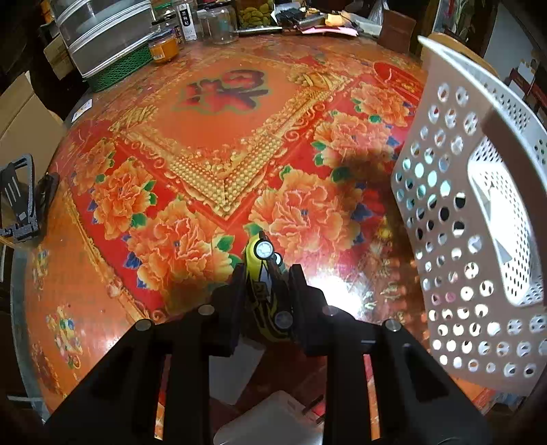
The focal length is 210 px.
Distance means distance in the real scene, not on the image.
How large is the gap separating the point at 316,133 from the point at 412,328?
0.204 metres

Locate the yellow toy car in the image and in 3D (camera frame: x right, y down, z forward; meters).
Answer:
(262,288), at (-0.003, 0.037, 0.105)

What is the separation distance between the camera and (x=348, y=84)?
248 mm

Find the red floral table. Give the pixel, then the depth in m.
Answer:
(212,113), 0.230 m

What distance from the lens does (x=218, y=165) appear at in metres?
0.194

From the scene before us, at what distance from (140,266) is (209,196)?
8.8cm

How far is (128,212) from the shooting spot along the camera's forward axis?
180 millimetres

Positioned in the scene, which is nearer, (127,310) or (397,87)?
(127,310)

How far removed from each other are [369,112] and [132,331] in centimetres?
29.6

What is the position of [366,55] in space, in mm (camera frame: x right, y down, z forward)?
(206, -335, 307)

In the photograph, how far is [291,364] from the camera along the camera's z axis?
0.120m

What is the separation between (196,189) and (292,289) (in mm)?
131

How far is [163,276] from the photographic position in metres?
0.152

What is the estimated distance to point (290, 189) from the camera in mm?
177

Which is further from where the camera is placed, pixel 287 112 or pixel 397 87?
pixel 397 87

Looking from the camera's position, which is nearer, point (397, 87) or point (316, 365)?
point (316, 365)

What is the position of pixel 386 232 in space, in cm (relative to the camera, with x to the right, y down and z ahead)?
(9.8, 1.3, 15.5)

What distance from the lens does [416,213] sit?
122 millimetres

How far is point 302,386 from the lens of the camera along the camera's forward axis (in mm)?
112
